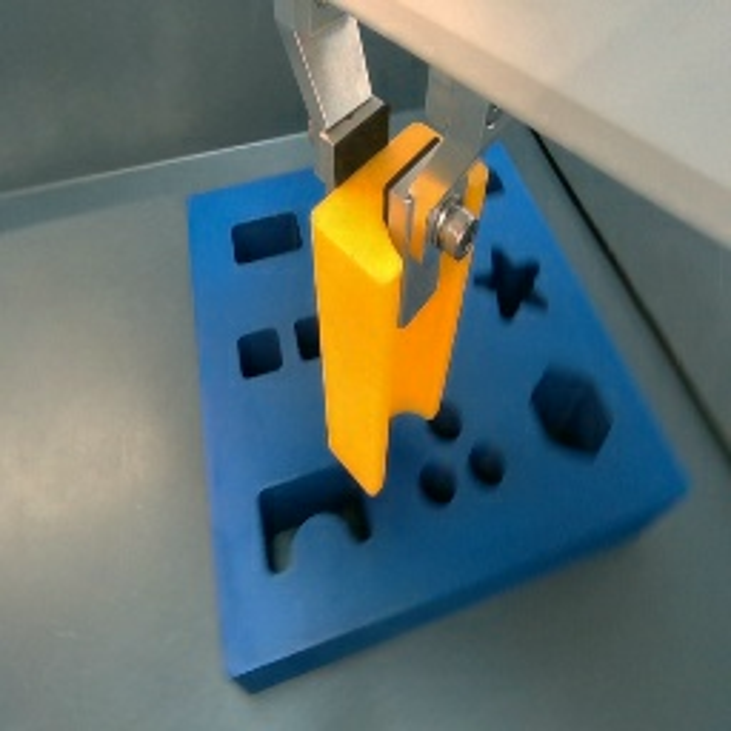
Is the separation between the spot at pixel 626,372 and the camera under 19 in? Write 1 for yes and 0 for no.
1
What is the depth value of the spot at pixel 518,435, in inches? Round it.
About 9 in.
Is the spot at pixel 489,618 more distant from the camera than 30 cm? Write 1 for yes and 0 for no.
0
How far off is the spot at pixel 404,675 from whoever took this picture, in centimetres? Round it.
About 22 cm.
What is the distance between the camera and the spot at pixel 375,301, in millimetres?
About 122 mm.
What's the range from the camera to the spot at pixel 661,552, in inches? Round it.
About 10 in.
